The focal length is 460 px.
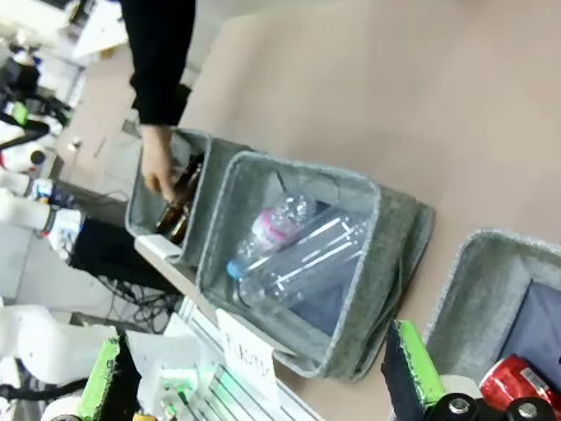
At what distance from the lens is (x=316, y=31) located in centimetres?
78.3

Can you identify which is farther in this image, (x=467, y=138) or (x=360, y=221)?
(x=360, y=221)

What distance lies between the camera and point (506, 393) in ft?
1.132

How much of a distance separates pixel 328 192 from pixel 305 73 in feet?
0.874

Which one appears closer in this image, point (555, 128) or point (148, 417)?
point (555, 128)

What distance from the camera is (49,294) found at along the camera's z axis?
3881 millimetres

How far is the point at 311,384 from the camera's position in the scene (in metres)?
0.562

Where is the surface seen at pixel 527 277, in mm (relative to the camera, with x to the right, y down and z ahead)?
(235, 60, 396)

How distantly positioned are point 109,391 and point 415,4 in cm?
66.8

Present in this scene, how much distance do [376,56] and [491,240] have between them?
38.3cm

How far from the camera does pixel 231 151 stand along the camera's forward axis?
0.732 metres

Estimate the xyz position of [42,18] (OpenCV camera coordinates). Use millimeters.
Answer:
(-2556, -2143, 4340)

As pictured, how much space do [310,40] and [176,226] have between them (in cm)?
42.9

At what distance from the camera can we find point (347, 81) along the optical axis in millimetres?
689

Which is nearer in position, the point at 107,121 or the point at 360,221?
the point at 360,221

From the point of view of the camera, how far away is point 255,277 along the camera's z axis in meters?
0.673

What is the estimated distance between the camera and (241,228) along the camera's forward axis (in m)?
0.693
